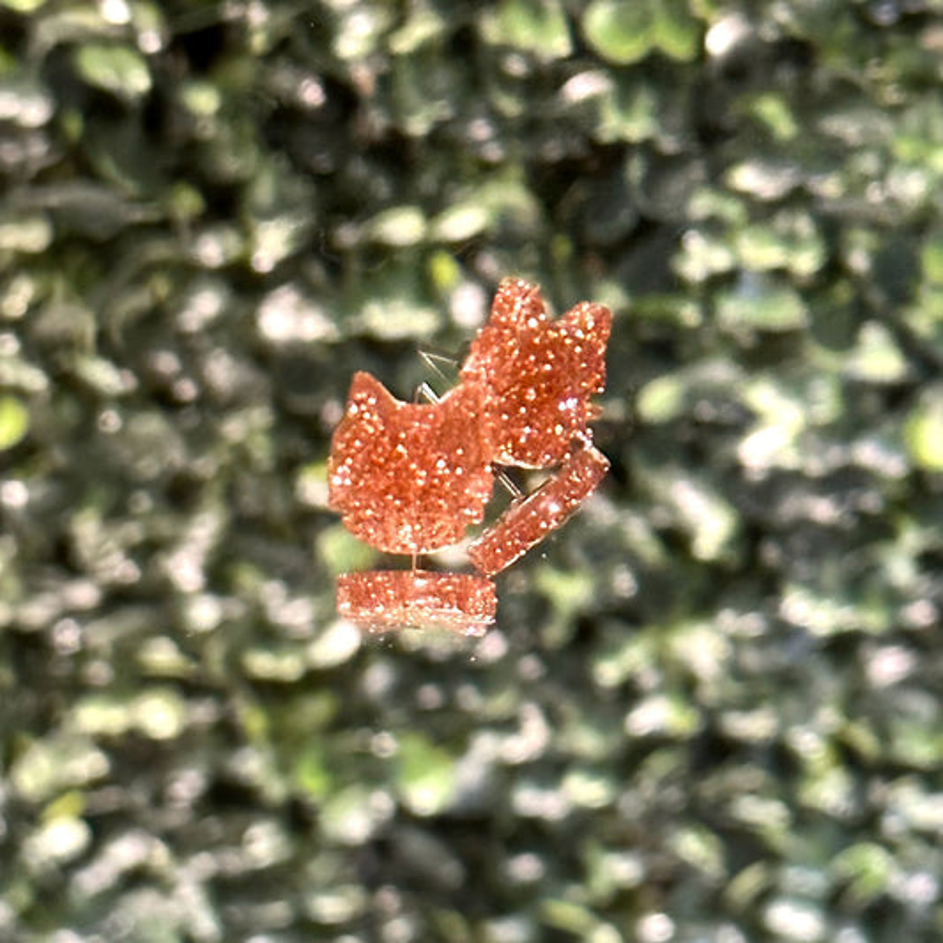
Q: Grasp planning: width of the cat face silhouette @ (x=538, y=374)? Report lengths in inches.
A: 0.6
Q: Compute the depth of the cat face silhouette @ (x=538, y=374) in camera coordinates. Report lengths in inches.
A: 5.6
